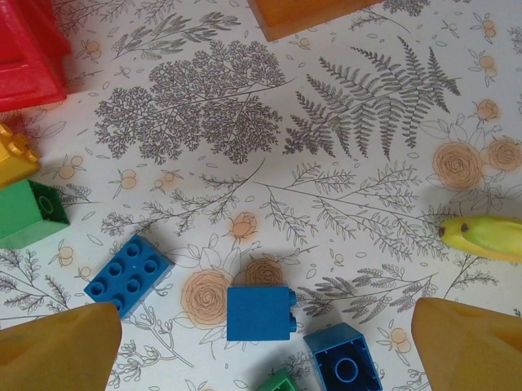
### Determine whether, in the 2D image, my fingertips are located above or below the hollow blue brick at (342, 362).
above

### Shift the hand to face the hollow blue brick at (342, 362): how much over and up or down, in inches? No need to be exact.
2 right, then 4 down

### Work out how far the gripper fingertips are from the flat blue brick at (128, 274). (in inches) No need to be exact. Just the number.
6

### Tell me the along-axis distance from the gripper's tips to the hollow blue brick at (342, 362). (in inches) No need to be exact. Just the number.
2

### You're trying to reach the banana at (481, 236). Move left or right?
right

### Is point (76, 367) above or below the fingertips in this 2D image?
below

